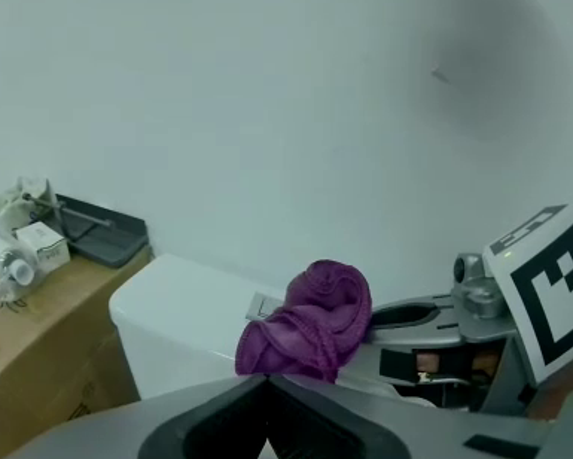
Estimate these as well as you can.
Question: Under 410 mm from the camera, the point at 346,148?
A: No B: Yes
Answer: B

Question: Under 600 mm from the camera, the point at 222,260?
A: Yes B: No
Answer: A

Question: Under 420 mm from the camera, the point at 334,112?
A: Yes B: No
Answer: A

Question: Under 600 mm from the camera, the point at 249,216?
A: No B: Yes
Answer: B

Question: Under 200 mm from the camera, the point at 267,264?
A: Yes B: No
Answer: B

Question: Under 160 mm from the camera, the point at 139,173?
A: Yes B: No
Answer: B

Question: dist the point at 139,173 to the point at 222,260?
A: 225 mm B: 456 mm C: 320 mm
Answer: A

